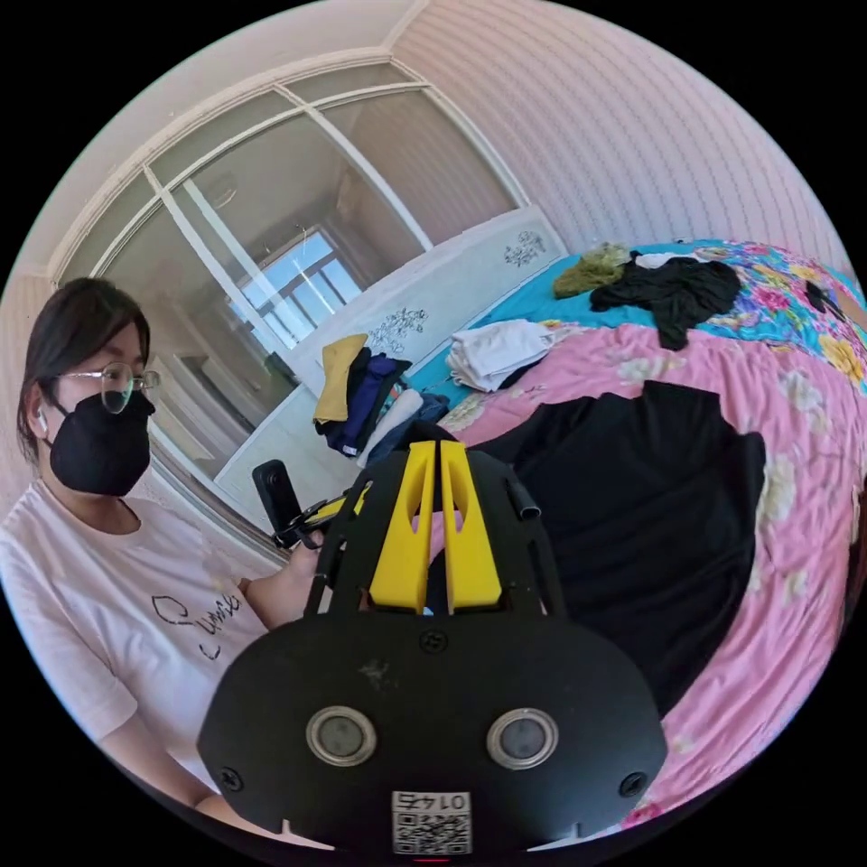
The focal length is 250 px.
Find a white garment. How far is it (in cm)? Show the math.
Pixel: (407, 402)
Edge pixels: (361, 452), (418, 393)
Span in the image = sqrt((418 - 361)**2 + (452 - 393)**2) = 82 px
Actual span ~ 30.1 cm
Distance = focal length * actual span / span in the image = 250 * 30.1 / 82 = 91.8 cm
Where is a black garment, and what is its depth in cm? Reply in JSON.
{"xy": [648, 504], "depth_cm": 32.0}
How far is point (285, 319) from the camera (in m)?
1.177
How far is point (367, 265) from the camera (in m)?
1.289
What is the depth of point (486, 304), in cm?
145.5
